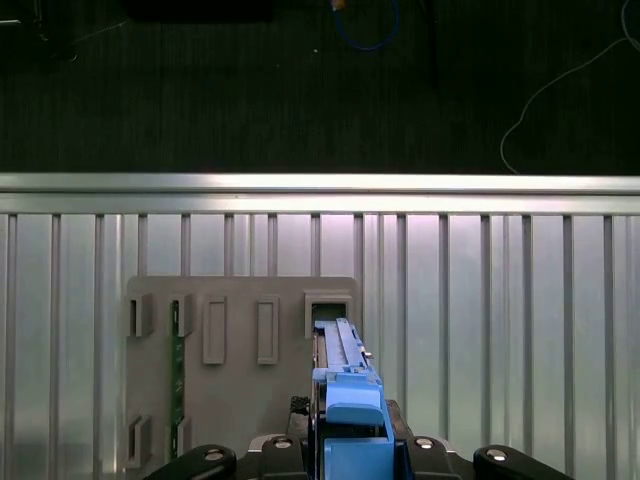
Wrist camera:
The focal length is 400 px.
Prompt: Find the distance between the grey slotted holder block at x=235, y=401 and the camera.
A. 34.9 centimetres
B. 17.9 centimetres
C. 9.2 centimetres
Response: A

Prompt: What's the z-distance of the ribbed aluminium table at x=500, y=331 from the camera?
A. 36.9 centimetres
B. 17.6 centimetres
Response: A

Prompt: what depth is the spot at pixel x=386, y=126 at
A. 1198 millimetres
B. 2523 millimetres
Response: A

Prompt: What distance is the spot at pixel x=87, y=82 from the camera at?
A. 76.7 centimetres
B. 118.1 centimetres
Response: B

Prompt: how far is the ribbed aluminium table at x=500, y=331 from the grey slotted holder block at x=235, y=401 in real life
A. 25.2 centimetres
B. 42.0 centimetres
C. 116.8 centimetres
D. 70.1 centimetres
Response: A

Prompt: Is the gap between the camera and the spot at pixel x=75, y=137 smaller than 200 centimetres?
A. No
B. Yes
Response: B

